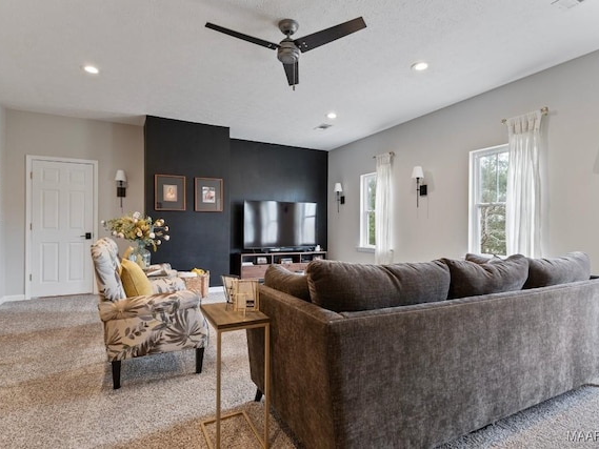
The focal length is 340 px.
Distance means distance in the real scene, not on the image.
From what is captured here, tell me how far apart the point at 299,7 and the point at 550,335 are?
8.67 ft

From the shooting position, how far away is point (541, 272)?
1986 mm

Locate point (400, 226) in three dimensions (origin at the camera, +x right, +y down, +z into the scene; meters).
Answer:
(1.56, 0.03, 5.22)

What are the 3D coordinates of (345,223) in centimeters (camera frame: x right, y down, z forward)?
(91, -2, 665)

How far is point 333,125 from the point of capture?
532 cm

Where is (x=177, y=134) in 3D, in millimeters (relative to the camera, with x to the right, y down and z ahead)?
(-1815, -1346, 5004)

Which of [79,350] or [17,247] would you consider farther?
[17,247]

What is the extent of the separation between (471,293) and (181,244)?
14.0ft

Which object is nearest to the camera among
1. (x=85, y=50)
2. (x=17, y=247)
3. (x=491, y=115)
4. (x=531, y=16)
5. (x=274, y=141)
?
(x=531, y=16)

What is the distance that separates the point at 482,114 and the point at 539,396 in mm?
3254

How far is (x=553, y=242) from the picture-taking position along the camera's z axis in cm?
334

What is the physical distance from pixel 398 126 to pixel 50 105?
4922mm

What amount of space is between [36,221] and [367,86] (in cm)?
490

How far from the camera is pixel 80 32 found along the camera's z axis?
2.73 metres

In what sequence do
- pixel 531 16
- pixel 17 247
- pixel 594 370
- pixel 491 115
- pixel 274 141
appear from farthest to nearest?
pixel 274 141
pixel 17 247
pixel 491 115
pixel 531 16
pixel 594 370

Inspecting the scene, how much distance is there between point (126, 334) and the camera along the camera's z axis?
89.0 inches

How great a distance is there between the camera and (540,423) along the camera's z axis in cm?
186

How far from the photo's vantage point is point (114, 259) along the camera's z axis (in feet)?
8.29

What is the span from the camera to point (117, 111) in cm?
467

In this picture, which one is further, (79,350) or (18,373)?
(79,350)

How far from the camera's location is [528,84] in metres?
3.55

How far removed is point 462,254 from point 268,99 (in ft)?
10.3

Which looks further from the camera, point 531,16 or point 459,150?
point 459,150
